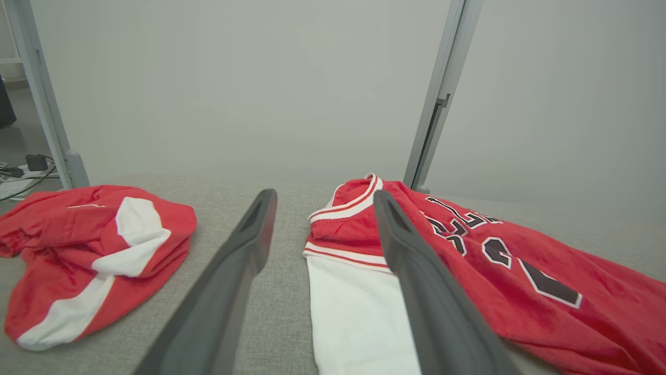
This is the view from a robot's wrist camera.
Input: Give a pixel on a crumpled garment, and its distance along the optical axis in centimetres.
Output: x=93, y=250, 20 cm
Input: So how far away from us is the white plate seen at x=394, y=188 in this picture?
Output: I don't see any white plate in this image.
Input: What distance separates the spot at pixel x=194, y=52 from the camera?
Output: About 59 cm from the camera.
